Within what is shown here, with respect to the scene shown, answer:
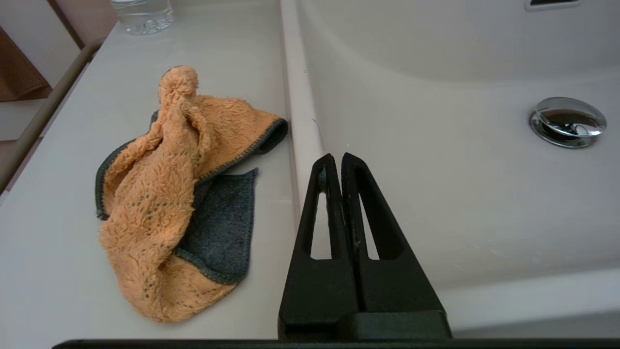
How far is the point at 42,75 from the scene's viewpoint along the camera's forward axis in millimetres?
492

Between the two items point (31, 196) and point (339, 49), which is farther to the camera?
point (339, 49)

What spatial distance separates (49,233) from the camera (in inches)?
8.56

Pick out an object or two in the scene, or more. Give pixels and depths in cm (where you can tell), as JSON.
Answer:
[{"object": "orange-tan towel", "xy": [164, 193]}, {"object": "drain plug", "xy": [566, 121], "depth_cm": 31.4}, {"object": "counter", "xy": [58, 272], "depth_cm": 19.9}, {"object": "sink basin", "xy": [436, 146], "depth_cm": 30.9}]

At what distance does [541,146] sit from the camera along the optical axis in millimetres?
309

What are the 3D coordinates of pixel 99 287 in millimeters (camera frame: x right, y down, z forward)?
(-130, 67, 192)

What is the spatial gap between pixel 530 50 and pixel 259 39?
0.318 meters

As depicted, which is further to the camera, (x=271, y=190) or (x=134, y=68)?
(x=134, y=68)

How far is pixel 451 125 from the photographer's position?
32.8 cm

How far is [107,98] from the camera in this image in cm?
31.5

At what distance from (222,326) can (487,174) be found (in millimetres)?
254

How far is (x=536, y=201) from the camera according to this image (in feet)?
0.874

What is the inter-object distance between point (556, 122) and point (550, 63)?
4.16 inches

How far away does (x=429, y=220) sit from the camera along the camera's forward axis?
0.255 metres

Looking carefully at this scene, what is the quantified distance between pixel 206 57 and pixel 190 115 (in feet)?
0.665

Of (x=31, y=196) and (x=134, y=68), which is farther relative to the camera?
(x=134, y=68)

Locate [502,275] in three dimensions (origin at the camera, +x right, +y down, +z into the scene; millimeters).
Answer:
(138, 70, 225)

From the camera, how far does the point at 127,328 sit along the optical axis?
0.176m
